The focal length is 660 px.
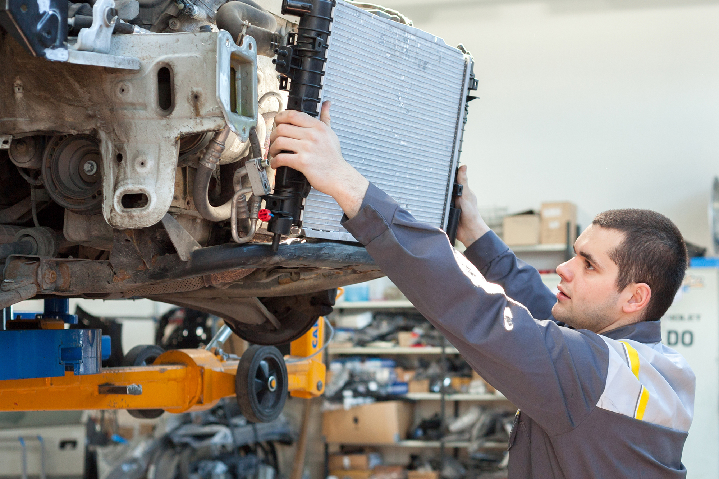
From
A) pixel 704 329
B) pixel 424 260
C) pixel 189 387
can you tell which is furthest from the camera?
pixel 704 329

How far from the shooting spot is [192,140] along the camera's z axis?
65.2 inches

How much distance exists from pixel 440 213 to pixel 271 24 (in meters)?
0.72

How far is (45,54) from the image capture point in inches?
52.7

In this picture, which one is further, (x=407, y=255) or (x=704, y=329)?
(x=704, y=329)

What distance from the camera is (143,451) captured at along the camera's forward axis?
5.14m

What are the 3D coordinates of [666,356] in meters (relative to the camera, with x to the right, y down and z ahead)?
(0.72, 0.27, 1.55)

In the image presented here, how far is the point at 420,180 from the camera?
1.84m

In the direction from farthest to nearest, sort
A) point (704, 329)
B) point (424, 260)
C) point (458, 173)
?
point (704, 329) → point (458, 173) → point (424, 260)

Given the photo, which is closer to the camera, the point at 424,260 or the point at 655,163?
the point at 424,260

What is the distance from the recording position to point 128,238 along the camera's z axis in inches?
69.7

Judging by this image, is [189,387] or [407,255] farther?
[189,387]

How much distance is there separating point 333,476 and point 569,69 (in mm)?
4671

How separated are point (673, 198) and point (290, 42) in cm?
571

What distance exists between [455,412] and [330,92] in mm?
5558

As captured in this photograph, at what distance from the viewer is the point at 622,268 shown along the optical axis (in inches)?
61.6

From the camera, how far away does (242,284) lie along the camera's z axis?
90.4 inches

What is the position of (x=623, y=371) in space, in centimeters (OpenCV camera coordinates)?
(56, 28, 140)

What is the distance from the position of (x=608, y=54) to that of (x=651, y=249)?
18.4ft

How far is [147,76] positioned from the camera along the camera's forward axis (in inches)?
59.3

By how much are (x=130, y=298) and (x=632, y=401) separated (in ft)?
6.11

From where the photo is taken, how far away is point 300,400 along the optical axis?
6465 millimetres

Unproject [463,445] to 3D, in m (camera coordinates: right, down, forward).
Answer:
(0.95, 1.88, 6.03)
